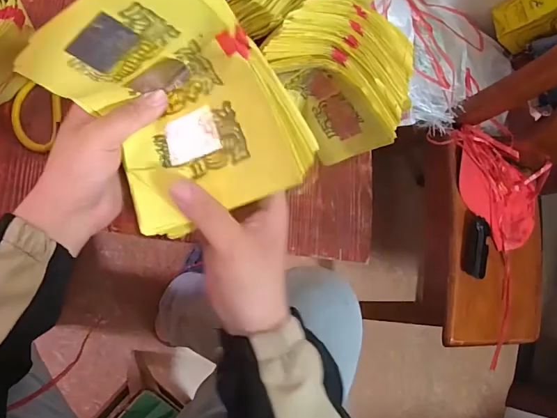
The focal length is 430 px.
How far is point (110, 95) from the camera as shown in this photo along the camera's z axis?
0.306m

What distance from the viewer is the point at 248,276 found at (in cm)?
30.9

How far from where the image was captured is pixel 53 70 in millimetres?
259

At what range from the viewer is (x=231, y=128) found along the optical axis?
302 mm

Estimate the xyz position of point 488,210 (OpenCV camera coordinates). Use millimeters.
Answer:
(432, -10, 789)

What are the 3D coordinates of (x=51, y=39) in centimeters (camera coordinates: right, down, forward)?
(-14.1, -11.9, 24.1)

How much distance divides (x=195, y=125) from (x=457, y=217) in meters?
0.624

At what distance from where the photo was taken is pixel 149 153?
32.1 centimetres

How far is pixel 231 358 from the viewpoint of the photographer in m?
0.332

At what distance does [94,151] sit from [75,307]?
24.50 inches

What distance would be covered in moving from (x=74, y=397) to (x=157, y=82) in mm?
765

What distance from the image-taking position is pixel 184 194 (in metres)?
0.293

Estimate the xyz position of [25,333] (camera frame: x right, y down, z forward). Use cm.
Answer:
(-19.3, 9.7, 27.7)

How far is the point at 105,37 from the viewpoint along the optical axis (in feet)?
0.832

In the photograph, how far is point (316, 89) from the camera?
519 mm
